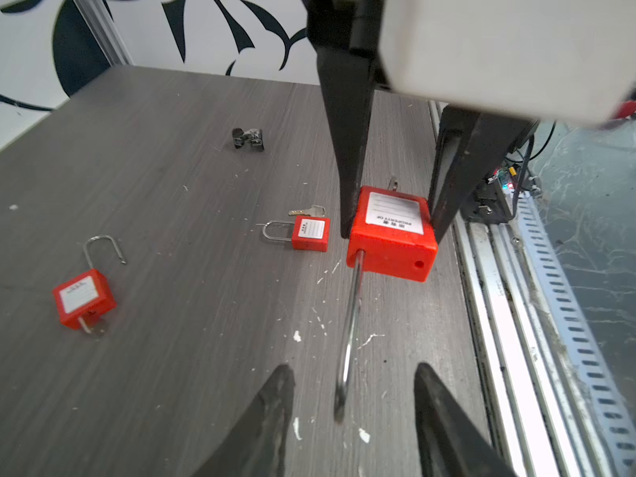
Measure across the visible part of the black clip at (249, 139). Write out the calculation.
Actual size ≈ 4.7 cm
Edge pixels: (232, 139), (262, 140)
Size in the image = sqrt((262 - 232)^2 + (140 - 139)^2) = 30 px
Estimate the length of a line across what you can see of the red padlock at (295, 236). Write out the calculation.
Actual size ≈ 3.9 cm
Edge pixels: (294, 248), (297, 216)
Size in the image = sqrt((297 - 294)^2 + (248 - 216)^2) = 32 px
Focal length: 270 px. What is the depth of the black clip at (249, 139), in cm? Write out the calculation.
Depth = focal length * actual size / size in the image = 270 * 4.7 / 30 = 42.3 cm
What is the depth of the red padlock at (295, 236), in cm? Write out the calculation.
Depth = focal length * actual size / size in the image = 270 * 3.9 / 32 = 32.9 cm
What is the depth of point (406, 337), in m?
0.291
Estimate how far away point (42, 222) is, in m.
0.346
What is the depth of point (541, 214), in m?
0.404
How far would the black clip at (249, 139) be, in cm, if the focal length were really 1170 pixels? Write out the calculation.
Depth = focal length * actual size / size in the image = 1170 * 4.7 / 30 = 183.3 cm
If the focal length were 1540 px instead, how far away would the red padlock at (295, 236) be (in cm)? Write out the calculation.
Depth = focal length * actual size / size in the image = 1540 * 3.9 / 32 = 187.7 cm
